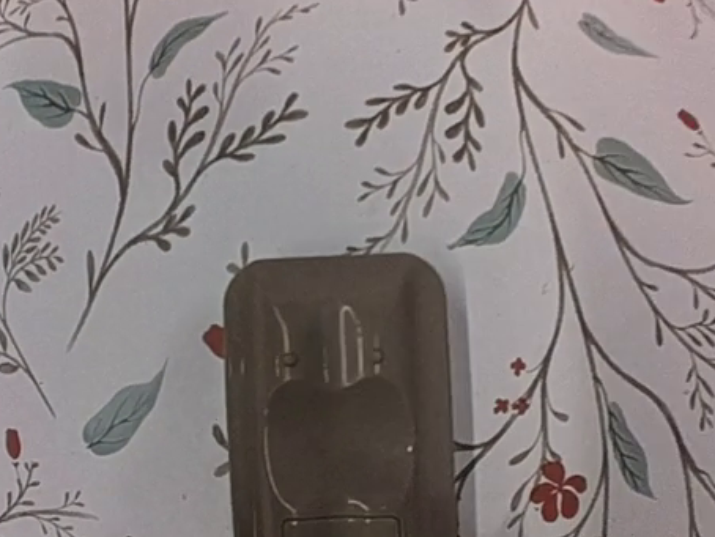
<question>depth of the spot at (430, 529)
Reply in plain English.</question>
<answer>Along the camera's viewing axis, the spot at (430, 529) is 10.1 cm out.</answer>
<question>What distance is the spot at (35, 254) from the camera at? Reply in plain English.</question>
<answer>The camera's distance to the spot at (35, 254) comes out to 13.4 cm.</answer>
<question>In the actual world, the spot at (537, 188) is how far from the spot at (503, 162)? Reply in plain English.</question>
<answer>The spot at (537, 188) and the spot at (503, 162) are 1.1 cm apart.</answer>
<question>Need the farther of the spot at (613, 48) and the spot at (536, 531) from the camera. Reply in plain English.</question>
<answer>Between the spot at (613, 48) and the spot at (536, 531), the one lying at greater depth is the spot at (613, 48).</answer>
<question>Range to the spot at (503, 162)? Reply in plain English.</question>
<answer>The spot at (503, 162) has a depth from the camera of 13.6 cm.</answer>
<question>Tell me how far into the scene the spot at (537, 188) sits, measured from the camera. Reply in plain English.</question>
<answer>From the viewpoint of this photo, the spot at (537, 188) is 13.5 cm away.</answer>
